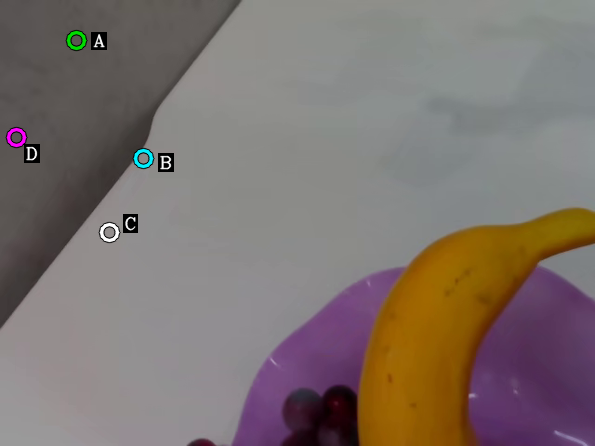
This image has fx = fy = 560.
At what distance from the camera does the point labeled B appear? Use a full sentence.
Measured from the camera, the point labeled B is 0.526 m away.
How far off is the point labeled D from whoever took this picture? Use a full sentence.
The image puts the point labeled D at a depth of 0.488 m.
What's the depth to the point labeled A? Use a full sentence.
The distance between the lens and the point labeled A is 0.503 m.
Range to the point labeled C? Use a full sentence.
The depth of the point labeled C is 0.487 m.
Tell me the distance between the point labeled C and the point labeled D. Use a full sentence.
The vector from the point labeled C to the point labeled D has a length of 0.113 m.
